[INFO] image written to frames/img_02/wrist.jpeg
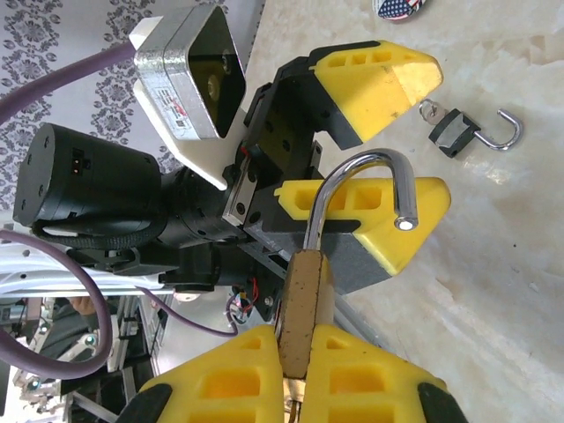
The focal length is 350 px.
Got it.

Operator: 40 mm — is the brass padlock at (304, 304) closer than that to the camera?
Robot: No
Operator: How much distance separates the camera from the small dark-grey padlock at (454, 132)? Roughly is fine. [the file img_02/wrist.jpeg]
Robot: Estimated at 284 mm.
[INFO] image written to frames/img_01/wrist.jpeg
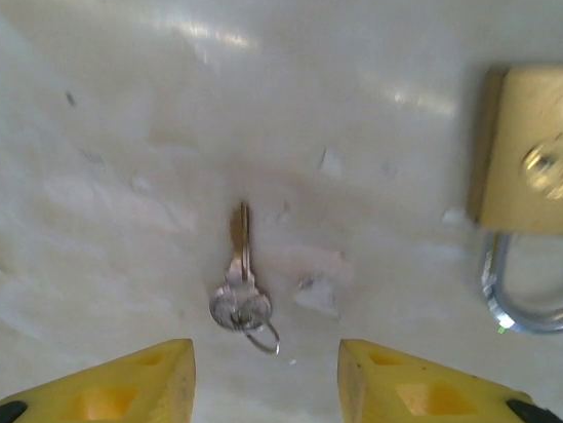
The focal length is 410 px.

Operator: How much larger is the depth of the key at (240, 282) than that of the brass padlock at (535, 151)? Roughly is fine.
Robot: Close to 32 mm.
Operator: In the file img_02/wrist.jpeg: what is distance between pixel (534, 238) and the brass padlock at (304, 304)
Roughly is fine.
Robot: Around 226 mm.
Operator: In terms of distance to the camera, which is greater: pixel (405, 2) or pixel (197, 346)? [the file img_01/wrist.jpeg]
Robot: Pixel (197, 346) is deeper.
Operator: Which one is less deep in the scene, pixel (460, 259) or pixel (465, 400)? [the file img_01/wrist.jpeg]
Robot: Should be pixel (465, 400).
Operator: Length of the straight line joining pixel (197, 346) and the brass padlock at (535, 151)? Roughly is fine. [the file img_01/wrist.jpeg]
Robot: 114 mm or so.
